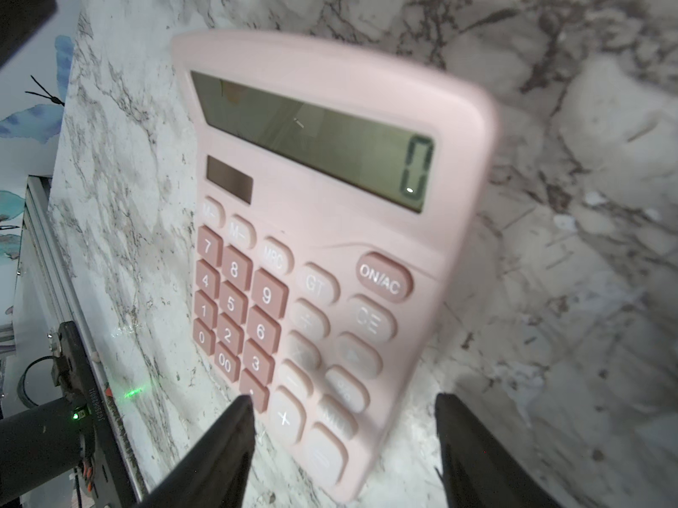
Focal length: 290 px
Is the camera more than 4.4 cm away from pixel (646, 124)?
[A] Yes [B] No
A
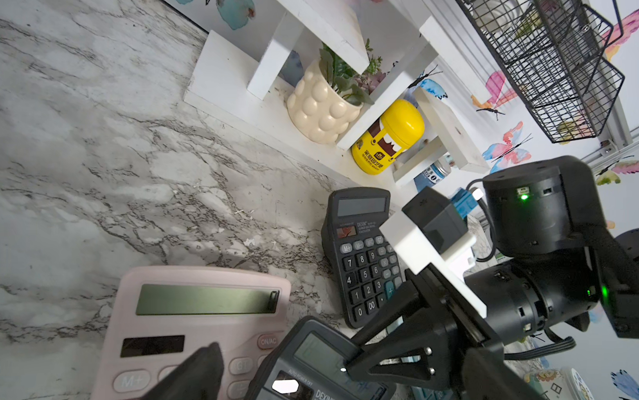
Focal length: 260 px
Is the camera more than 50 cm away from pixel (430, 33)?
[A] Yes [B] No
B
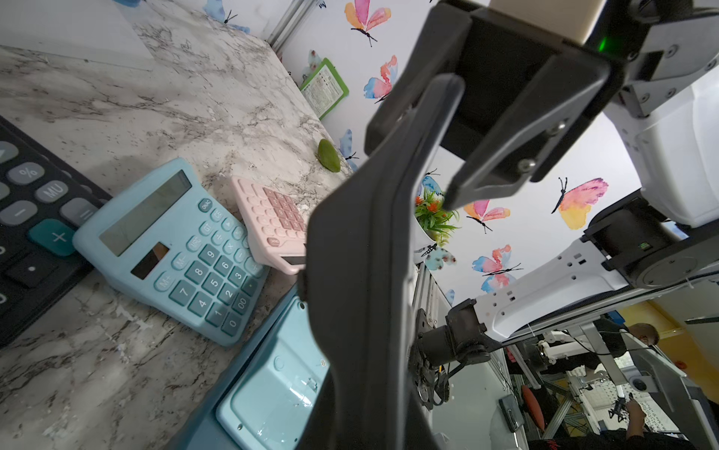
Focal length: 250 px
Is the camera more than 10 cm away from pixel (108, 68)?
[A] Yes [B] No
A
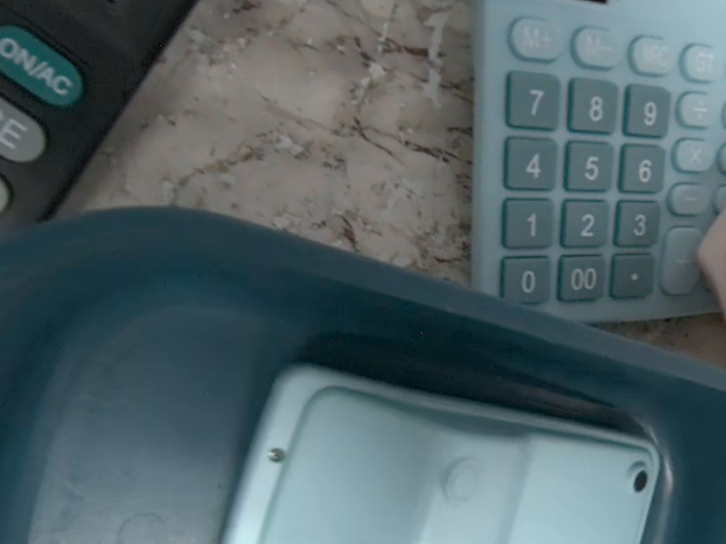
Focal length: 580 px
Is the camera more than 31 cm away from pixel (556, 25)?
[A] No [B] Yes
A
